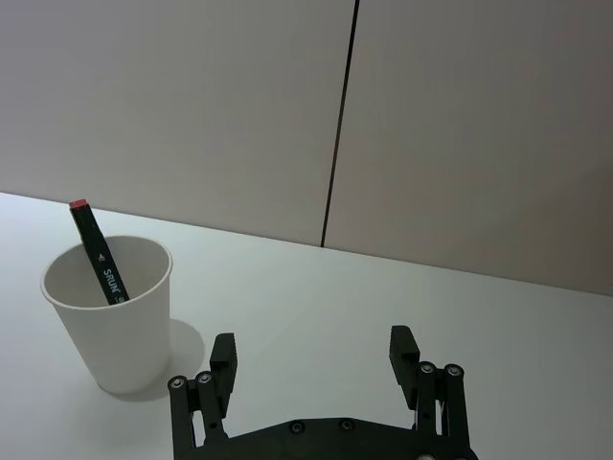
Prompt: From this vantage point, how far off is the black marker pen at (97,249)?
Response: 29.8 cm

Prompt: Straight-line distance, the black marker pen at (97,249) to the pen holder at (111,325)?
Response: 7.2 cm

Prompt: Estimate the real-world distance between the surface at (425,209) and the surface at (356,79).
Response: 18.2 cm

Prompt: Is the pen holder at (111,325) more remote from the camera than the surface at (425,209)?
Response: no

